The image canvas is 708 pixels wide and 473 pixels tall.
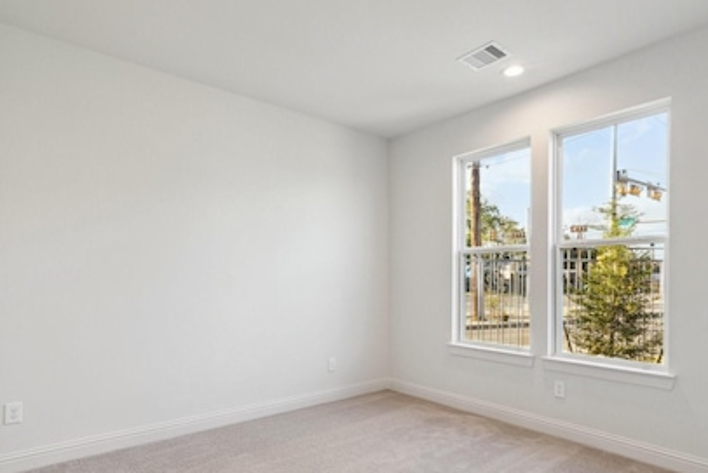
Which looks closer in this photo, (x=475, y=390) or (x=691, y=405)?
(x=691, y=405)

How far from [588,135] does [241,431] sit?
340 cm

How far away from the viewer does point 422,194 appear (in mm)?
4634

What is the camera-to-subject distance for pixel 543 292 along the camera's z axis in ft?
11.6

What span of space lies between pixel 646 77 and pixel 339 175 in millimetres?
2550

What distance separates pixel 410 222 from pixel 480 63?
1.75m

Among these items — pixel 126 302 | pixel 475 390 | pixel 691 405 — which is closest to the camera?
pixel 691 405

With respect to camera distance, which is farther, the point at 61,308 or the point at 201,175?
the point at 201,175

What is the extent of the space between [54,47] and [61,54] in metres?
0.05

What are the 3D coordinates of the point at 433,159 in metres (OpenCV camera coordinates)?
(0.76, -0.70, 4.57)

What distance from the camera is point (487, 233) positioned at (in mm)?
4190

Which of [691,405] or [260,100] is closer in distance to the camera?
[691,405]

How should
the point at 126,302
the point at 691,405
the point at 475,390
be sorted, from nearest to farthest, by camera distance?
the point at 691,405 → the point at 126,302 → the point at 475,390

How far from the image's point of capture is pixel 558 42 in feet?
10.1

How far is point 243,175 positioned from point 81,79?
4.10 ft

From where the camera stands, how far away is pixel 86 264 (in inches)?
121

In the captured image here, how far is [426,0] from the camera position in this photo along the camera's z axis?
268 centimetres

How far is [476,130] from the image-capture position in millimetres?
4174

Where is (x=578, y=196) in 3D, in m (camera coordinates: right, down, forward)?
(1.67, -0.28, 3.50)

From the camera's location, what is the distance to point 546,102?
12.0ft

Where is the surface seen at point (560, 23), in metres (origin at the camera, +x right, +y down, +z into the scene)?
(1.21, -1.22, 2.87)

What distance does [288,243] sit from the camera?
13.6ft

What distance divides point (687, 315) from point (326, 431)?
253 cm
